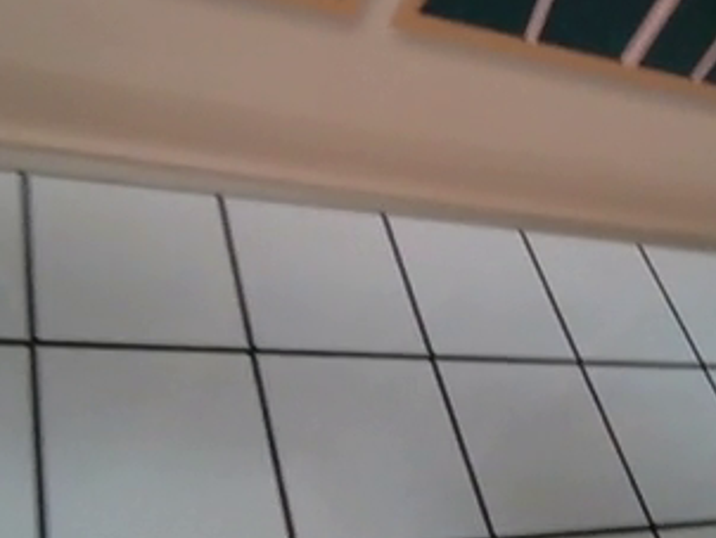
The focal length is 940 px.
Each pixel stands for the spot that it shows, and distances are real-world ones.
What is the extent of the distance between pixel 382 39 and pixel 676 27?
0.572 ft

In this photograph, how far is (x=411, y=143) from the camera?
549 millimetres

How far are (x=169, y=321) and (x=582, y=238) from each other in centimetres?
29.9

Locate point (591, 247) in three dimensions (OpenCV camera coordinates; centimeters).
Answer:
(15.2, -1.4, 61.0)

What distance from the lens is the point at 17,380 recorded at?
1.248ft

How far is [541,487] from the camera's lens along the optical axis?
0.463 meters

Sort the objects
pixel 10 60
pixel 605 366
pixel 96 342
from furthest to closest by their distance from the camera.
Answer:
pixel 605 366
pixel 10 60
pixel 96 342

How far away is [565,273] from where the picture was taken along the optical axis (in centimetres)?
58.1

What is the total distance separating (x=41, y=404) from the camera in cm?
37.8

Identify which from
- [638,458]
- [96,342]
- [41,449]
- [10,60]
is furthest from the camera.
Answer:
[638,458]

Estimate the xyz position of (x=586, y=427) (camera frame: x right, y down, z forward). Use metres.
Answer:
(0.123, 0.085, 0.503)

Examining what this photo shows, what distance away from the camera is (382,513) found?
0.415 meters

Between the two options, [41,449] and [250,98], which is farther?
[250,98]

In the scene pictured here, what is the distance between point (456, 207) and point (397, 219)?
0.165ft

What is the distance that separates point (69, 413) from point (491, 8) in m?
0.289

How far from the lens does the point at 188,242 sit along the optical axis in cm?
46.7

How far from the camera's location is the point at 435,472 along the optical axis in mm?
441

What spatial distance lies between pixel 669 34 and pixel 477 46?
11.7cm

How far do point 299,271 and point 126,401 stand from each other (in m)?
0.126

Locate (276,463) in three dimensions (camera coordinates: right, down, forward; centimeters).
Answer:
(-3.6, 8.5, 40.9)

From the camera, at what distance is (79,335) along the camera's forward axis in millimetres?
406

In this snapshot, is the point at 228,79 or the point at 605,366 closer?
the point at 228,79

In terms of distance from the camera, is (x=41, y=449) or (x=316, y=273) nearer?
(x=41, y=449)
